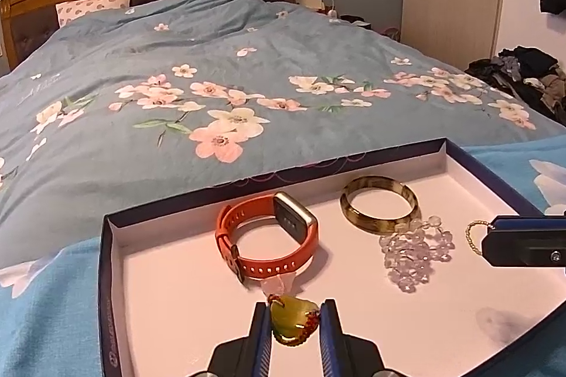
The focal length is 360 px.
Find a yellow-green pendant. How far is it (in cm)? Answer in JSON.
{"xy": [293, 321], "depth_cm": 12.3}
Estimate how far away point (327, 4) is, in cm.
210.3
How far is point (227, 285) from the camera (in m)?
0.22
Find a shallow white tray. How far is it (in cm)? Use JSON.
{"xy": [171, 311], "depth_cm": 20.6}
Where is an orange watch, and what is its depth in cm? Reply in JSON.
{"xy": [268, 235], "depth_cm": 25.7}
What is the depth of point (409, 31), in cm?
226.9
